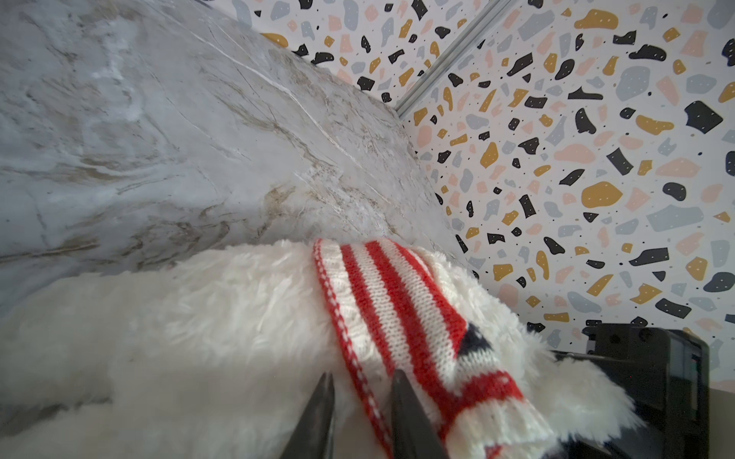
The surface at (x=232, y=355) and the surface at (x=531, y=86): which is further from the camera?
The surface at (x=531, y=86) lies farther out.

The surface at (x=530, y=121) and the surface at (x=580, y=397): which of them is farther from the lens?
The more distant is the surface at (x=530, y=121).

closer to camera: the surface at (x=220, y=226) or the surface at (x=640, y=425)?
Should be the surface at (x=640, y=425).

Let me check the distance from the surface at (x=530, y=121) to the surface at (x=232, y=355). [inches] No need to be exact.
Just about 31 inches.

